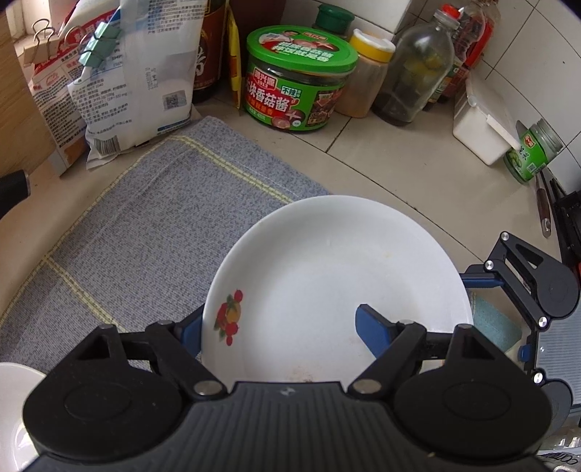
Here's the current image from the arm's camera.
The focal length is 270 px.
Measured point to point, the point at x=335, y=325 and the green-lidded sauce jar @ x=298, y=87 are 18.4 cm apart.
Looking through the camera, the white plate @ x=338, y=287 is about 16.7 cm away.
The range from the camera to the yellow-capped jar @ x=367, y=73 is 23.2 cm.
